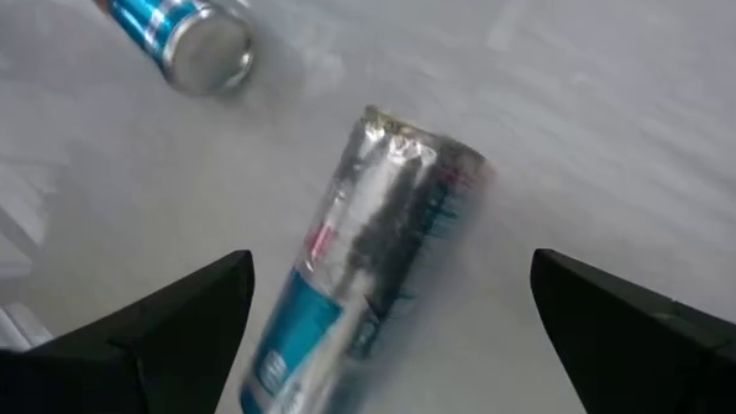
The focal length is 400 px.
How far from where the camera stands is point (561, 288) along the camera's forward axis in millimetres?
99

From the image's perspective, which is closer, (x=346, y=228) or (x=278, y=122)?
(x=346, y=228)

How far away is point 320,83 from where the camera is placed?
207 millimetres

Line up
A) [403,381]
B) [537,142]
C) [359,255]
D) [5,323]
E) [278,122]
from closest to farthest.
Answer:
1. [359,255]
2. [537,142]
3. [403,381]
4. [278,122]
5. [5,323]

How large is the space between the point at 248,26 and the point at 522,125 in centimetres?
14.5

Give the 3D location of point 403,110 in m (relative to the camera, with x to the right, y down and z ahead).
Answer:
(0.017, -0.046, 0.190)

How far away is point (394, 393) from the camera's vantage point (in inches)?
7.45

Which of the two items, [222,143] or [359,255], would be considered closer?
[359,255]

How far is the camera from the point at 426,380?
0.18 m

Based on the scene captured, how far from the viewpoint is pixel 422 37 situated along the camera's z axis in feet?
0.61

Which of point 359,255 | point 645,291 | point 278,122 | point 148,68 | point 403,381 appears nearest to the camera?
point 645,291

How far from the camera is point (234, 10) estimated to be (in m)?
0.23

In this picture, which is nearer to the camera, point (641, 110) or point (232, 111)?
point (641, 110)

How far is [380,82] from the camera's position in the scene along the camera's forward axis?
0.638 feet

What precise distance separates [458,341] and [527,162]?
0.08 m

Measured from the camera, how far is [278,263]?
0.705 feet

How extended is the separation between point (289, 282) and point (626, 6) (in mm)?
170

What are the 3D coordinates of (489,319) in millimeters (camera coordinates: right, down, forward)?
(52, 48, 174)

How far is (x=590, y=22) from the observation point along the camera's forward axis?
0.527ft

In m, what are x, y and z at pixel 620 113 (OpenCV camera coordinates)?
(0.099, -0.037, 0.157)

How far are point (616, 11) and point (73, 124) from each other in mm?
337

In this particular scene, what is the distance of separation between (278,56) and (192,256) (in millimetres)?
128

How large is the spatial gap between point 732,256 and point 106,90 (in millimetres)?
349
